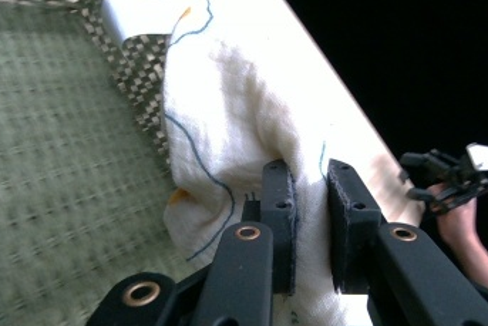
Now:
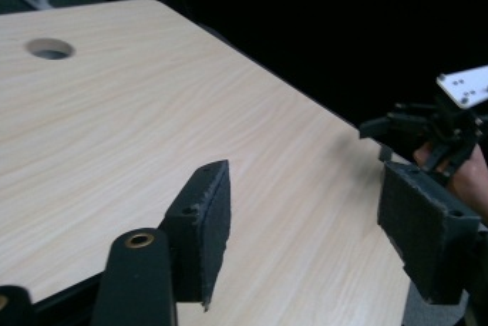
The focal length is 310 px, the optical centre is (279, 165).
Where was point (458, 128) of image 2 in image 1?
[468, 181]
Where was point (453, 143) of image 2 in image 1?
[461, 189]
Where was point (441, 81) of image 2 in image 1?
[470, 147]
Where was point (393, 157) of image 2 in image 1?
[406, 181]
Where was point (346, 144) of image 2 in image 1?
[381, 160]
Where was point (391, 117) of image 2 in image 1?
[426, 157]
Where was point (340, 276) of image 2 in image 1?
hidden
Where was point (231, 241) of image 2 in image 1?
[316, 189]
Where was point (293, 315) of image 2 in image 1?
hidden
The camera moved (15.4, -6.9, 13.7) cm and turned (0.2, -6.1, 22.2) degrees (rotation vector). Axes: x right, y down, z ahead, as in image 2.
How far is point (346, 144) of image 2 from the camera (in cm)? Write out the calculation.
Same point in image 1: (381, 160)
Lens distortion: small
Without the rotation = (381, 160) rotated by (-0.2, 6.1, -22.2) degrees = (408, 115)
Parallax in x = 408 − 346 = 62 px
Pixels from centre = 408 − 279 = 129 px
Depth = (focal length × move right − pixels from centre × move ahead) / parallax = (310 × 15.4 − 129 × 13.7) / 62 = (4774 − 1767.3) / 62 = 3006.7 / 62 = 48.5 cm
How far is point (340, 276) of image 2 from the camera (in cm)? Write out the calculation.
Same point in image 1: hidden, so can't triangulate
Depth by eye ≈ 31.3 cm
